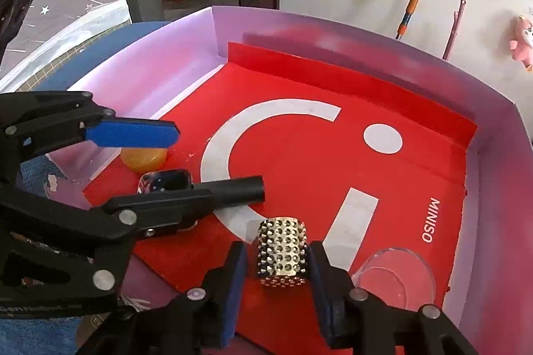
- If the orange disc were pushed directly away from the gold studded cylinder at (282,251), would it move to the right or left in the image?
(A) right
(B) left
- B
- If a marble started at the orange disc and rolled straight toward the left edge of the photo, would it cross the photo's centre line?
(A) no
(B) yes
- A
